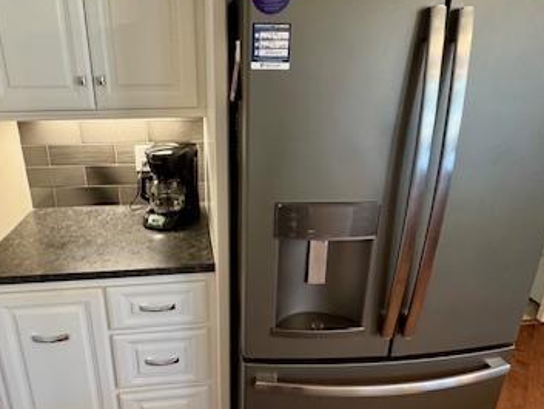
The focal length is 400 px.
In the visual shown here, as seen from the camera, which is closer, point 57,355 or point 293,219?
point 293,219

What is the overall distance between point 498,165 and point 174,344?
46.5 inches

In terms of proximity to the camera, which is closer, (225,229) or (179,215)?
(225,229)

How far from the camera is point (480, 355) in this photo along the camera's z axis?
136 centimetres

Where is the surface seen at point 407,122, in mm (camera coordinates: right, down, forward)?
(326, -202, 1028)

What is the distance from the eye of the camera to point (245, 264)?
1.12m

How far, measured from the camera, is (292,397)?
1.26m

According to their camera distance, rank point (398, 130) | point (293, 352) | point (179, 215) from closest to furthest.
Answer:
point (398, 130), point (293, 352), point (179, 215)

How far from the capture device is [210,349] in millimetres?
1487

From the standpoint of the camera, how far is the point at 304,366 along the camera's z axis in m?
1.25

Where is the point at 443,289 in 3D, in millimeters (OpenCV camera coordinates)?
(486, 247, 1221)

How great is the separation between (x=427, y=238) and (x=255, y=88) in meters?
0.61

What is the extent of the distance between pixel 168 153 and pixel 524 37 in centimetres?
115

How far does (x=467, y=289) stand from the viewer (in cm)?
124

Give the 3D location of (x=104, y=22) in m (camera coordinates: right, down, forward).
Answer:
(-0.57, -0.61, 1.28)

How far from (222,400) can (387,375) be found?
631 mm

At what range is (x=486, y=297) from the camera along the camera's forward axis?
1270mm

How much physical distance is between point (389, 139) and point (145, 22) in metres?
0.89

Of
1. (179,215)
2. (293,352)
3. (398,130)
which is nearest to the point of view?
(398,130)

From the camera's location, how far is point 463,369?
53.4 inches

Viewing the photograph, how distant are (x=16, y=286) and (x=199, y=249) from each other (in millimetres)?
624

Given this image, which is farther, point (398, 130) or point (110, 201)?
point (110, 201)

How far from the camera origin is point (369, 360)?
4.22ft
